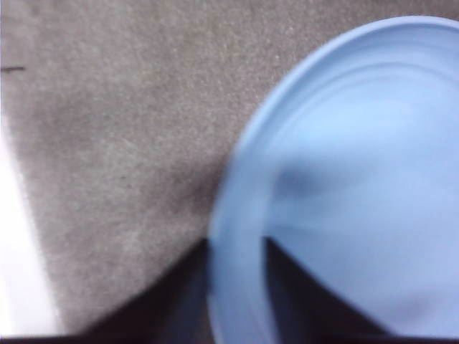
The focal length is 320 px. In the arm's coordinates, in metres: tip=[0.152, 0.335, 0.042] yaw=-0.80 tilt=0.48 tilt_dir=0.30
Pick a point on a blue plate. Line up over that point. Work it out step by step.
Blue plate: at (343, 171)
Going straight down, the gripper lands at: (229, 242)
Error right in the image ≈ 0.059 m
Error up in the image ≈ 0.032 m
Image right, in the arm's axes = (cos(yaw), sin(yaw)) = (cos(-0.80), sin(-0.80)) = (0.697, -0.717)
Image up, in the arm's axes = (-sin(yaw), cos(yaw)) = (0.717, 0.697)
Move = error right · image right + error up · image up = 0.059 · (0.697, -0.717) + 0.032 · (0.717, 0.697) = (0.064, -0.020) m
New position = tip + move = (0.152, 0.335) + (0.064, -0.020) = (0.216, 0.315) m
Length of the move = √(0.064² + (-0.020)²) = 0.067 m
Already lined up (within 0.02 m)? 0.067 ≥ 0.02, so no
